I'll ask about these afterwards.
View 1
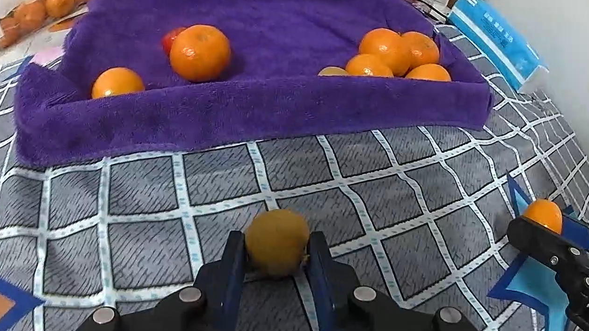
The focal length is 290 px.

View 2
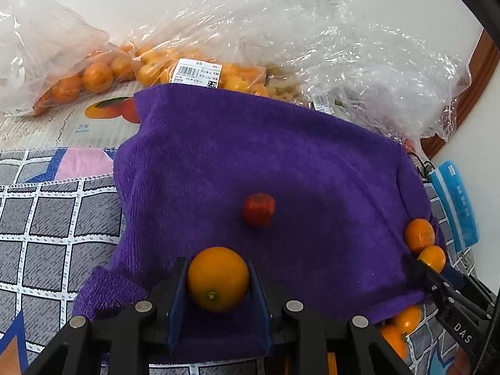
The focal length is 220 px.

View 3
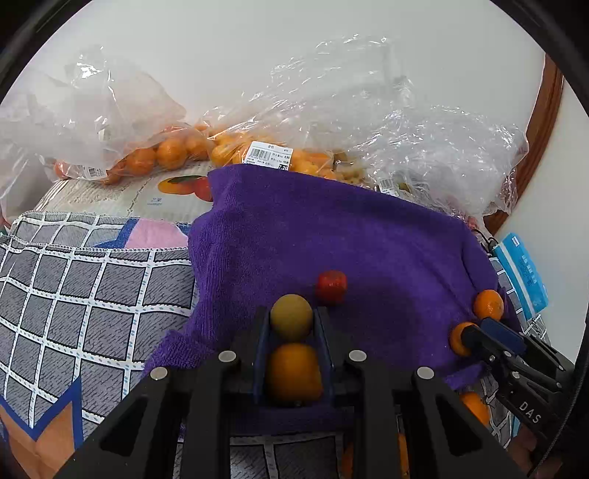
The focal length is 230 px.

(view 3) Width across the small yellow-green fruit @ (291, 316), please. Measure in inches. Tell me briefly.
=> 1 inch wide.
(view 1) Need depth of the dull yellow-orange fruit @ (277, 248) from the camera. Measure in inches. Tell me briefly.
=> Looks like 4 inches.
